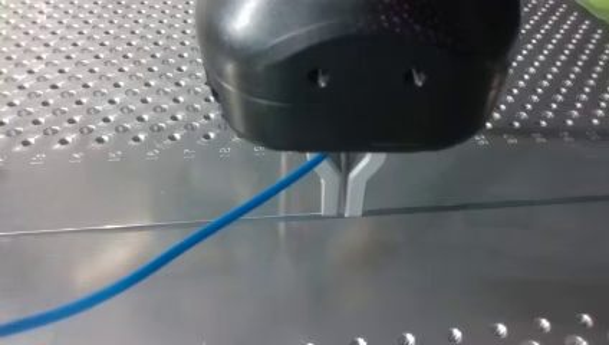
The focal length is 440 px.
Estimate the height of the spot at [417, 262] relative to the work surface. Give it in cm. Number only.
0
